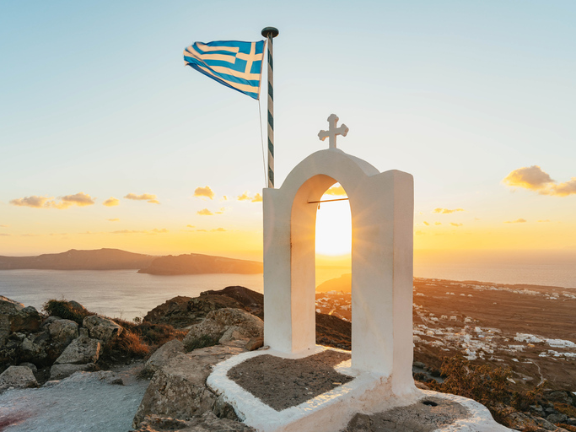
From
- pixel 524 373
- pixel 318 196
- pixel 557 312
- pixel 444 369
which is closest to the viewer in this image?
pixel 318 196

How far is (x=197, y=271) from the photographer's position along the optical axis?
61.1m

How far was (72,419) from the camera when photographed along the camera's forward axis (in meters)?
6.25

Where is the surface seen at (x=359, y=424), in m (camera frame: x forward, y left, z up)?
(4.46, -0.94, -2.75)

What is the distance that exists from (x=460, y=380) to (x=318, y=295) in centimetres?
4390

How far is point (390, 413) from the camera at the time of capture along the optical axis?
4.80 meters

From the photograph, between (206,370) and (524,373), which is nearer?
(206,370)

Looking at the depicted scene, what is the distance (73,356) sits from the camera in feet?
31.4

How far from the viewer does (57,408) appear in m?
6.73

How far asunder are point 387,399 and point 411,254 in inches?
89.3

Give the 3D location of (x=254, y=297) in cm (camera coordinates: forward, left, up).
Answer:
(2517, 253, -609)

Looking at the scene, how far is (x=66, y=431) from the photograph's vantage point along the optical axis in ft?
18.9

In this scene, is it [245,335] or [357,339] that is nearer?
[357,339]

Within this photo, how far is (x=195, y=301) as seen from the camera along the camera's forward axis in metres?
19.4

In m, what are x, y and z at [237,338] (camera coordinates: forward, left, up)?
(8.74, 1.32, -3.19)

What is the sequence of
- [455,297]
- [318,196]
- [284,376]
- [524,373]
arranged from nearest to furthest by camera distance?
[284,376]
[318,196]
[524,373]
[455,297]

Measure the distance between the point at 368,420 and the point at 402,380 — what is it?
1.16 m

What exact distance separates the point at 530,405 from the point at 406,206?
15.0 metres

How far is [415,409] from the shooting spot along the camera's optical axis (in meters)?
4.88

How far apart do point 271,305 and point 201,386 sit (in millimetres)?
2200

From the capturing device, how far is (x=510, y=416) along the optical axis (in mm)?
8244

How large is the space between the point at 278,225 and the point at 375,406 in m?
3.59

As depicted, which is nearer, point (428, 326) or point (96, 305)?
point (96, 305)
